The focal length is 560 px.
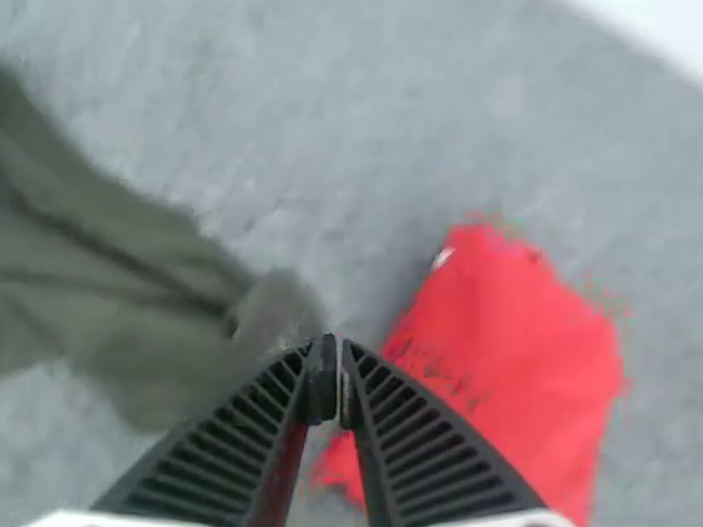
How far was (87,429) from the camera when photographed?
258 mm

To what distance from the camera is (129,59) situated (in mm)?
303

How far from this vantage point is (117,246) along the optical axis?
0.842 feet

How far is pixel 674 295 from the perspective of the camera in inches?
15.92

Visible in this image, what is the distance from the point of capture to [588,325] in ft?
1.093

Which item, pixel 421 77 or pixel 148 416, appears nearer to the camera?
pixel 148 416

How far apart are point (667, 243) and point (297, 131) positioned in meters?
0.289

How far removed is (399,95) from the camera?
1.177 ft

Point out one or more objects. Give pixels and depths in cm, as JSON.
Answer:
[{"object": "red shirt", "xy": [487, 344], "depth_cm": 31.5}]

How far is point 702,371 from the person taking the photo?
398 mm

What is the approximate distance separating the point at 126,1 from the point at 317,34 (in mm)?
107

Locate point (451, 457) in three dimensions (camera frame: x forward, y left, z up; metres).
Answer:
(0.093, -0.017, -0.032)

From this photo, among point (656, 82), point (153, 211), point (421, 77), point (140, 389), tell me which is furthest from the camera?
point (656, 82)

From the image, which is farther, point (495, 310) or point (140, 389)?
point (495, 310)

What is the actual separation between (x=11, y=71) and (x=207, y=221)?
0.382 feet

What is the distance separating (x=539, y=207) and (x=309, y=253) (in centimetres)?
16.8

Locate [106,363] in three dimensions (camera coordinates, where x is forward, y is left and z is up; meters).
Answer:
(0.249, 0.106, -0.043)

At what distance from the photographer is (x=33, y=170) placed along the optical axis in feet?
0.836
